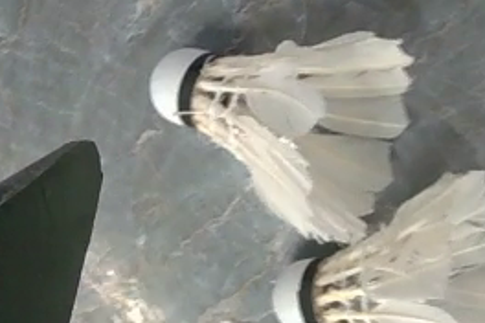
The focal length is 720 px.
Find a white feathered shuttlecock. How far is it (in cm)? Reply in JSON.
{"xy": [322, 145], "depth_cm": 24.2}
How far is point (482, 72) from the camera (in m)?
0.235
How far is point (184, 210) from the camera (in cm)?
27.1
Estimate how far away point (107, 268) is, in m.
0.284
